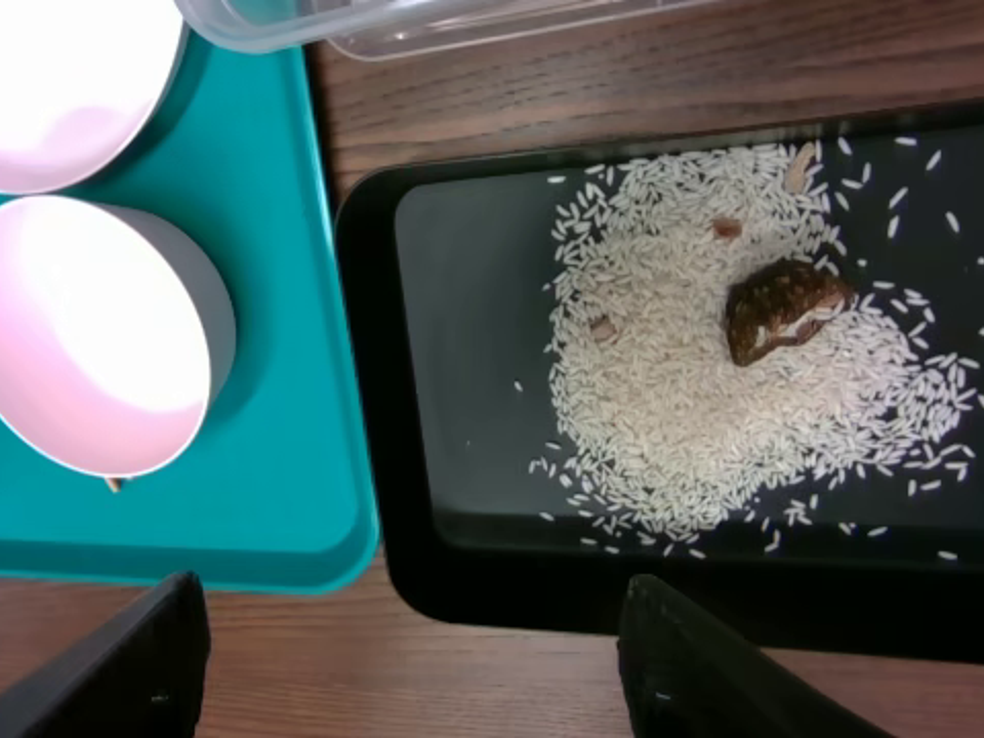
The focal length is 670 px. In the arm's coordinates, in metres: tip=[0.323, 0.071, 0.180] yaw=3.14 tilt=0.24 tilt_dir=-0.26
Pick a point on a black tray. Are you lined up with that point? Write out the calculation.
Black tray: at (445, 244)
Going straight down, the gripper lands at: (521, 292)
Gap right in the picture: about -0.031 m
Gap up in the picture: about 0.017 m
Picture right, in the arm's axes = (cos(yaw), sin(yaw)) = (cos(3.14), sin(3.14)) = (-1.000, 0.002)
Picture up, in the arm's axes = (-sin(yaw), cos(yaw)) = (-0.002, -1.000)
Move = gap right * picture right + gap up * picture up = -0.031 * (-1.000, 0.002) + 0.017 * (-0.002, -1.000) = (0.031, -0.017) m
Target = tip + move = (0.323, 0.071) + (0.031, -0.017) = (0.354, 0.054) m
Length of the move = sqrt(0.031^2 + (-0.017)^2) = 0.035 m
Lined up (within 0.02 m)? 0.035 >= 0.02, so no
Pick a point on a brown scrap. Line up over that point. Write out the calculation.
Brown scrap: at (773, 300)
Going straight down, the gripper lands at: (521, 292)
Gap right in the picture: about 0.085 m
Gap up in the picture: about 0.009 m
Picture right, in the arm's axes = (cos(yaw), sin(yaw)) = (cos(3.14), sin(3.14)) = (-1.000, 0.002)
Picture up, in the arm's axes = (-sin(yaw), cos(yaw)) = (-0.002, -1.000)
Move = gap right * picture right + gap up * picture up = 0.085 * (-1.000, 0.002) + 0.009 * (-0.002, -1.000) = (-0.085, -0.009) m
Target = tip + move = (0.323, 0.071) + (-0.085, -0.009) = (0.238, 0.062) m
Length of the move = sqrt((-0.085)^2 + (-0.009)^2) = 0.085 m
Lined up before moving (within 0.02 m)? 0.085 >= 0.02, so no
